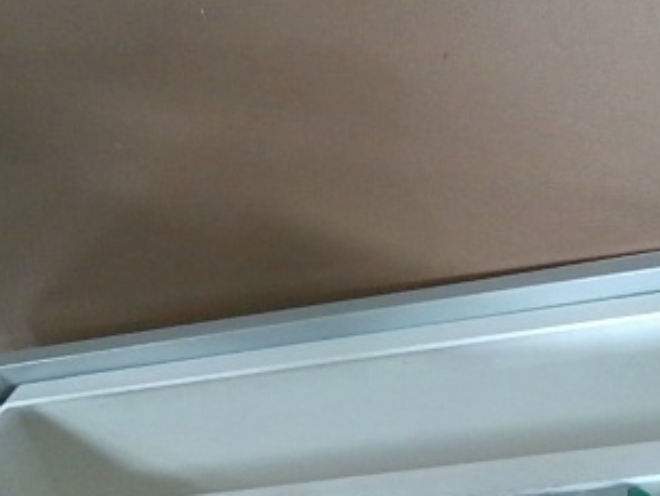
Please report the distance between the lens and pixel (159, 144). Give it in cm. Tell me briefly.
Approximately 25.5 centimetres.

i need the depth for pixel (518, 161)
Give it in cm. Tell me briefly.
24.3 centimetres or so.

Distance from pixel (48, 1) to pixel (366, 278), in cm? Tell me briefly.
My estimate is 12.4 centimetres.

